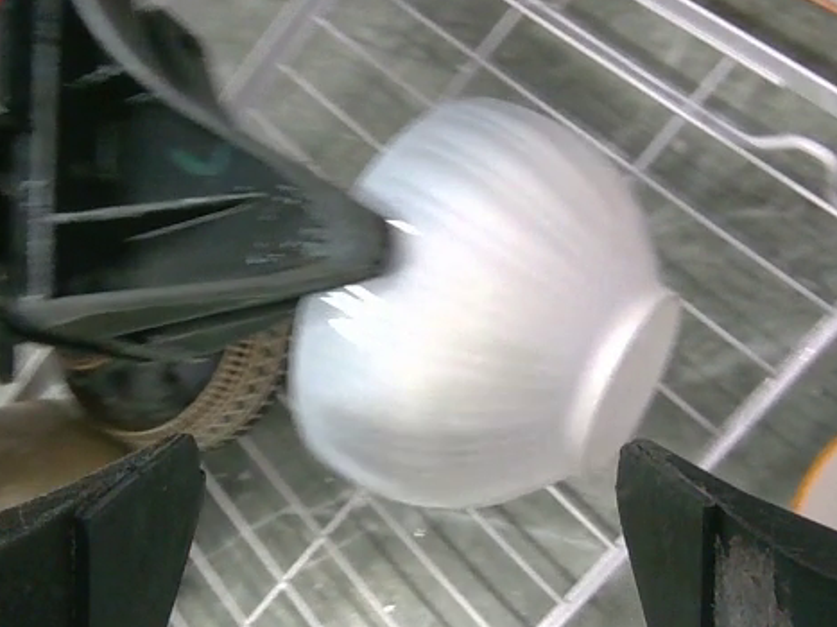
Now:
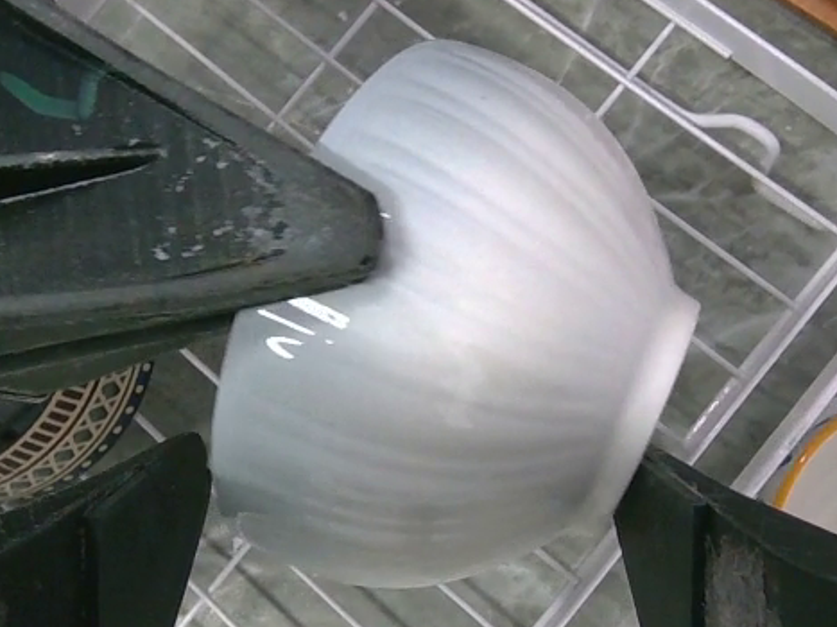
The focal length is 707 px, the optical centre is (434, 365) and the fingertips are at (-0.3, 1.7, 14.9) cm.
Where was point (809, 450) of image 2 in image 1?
[834, 444]
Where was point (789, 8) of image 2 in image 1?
out of view
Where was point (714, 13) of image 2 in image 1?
[762, 49]
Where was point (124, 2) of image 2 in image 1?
[286, 75]
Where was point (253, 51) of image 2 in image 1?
[390, 102]
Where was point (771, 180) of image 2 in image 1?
[835, 194]
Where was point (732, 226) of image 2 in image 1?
[804, 238]
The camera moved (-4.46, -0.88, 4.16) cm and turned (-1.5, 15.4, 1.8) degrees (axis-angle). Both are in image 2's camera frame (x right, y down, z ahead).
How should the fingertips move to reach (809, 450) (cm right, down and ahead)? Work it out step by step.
Match in image 1: (834, 444)
Lens distortion: small
Without the rotation = (834, 444) rotated by (1.5, -15.4, -1.8) degrees = (613, 410)
Disparity in x = 613 − 809 = -196 px
Pixels from centre = 613 − 434 = 179 px
Depth = (focal length × move right − pixels from centre × move ahead) ÷ disparity = (707 × (-4.46) − 179 × 4.16) ÷ (-196) = (-3153.22 − 744.64) ÷ (-196) = -3897.86 ÷ (-196) = 19.9 cm
Right of the camera = (x − centre x) × depth ÷ focal length = (809 − 434) × 19.9 ÷ 707 = 10.6 cm
Down from the camera = (y − centre y) × depth ÷ focal length = (450 − 365) × 19.9 ÷ 707 = 2.4 cm
From the fingertips = (right, down, depth) − fingertips = (10.6, 2.4, 19.9) − (-0.3, 1.7, 14.9) = (10.9, 0.7, 5.0) cm
Would closing now pinch that exact spot? no
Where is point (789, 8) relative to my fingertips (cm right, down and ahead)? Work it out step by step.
Match in image 1: out of view, so can't triangulate
Estimated depth ≈ 24.9 cm
Right of the camera ≈ 12.7 cm
Down from the camera ≈ -12.8 cm
From the fingertips = (right, down, depth) − fingertips = (12.7, -12.8, 24.9) − (-0.3, 1.7, 14.9) = (13.0, -14.5, 10.0) cm
Would closing now pinch that exact spot? no
